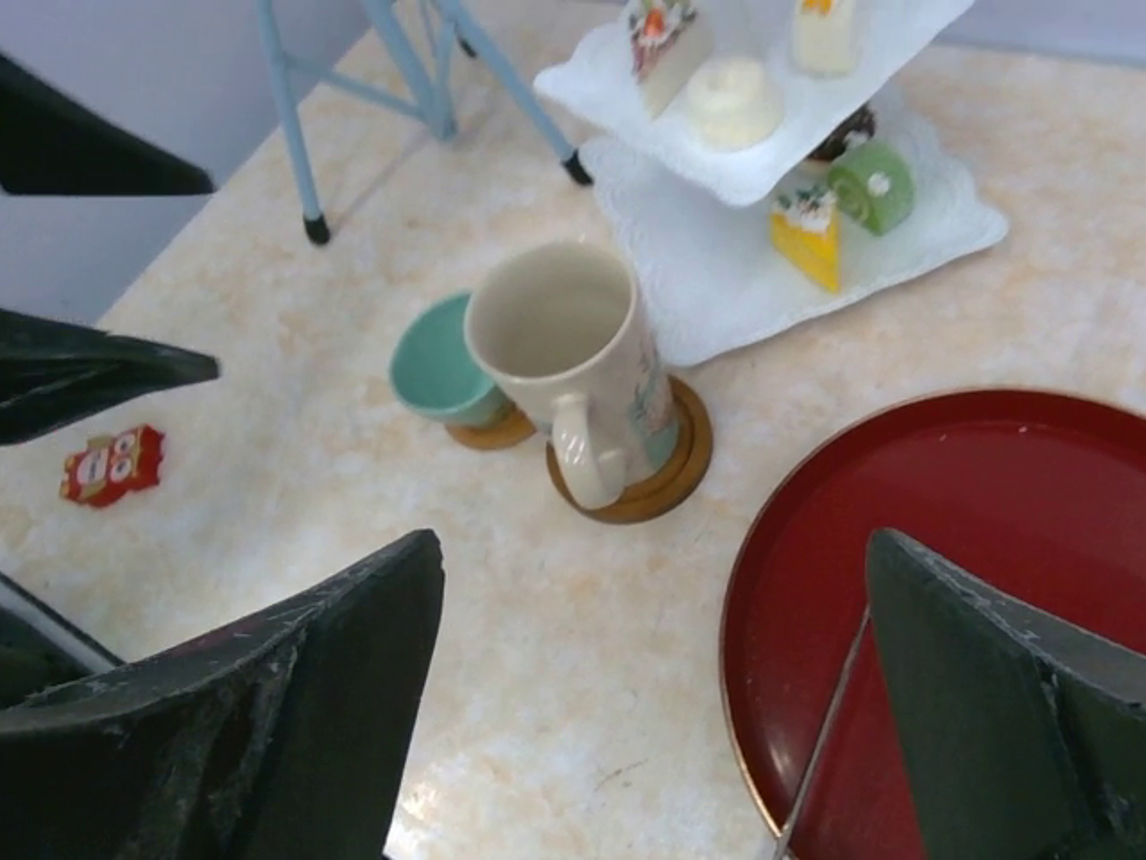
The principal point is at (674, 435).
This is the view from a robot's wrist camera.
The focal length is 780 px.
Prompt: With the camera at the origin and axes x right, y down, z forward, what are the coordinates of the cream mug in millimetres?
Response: (-68, -64, 443)

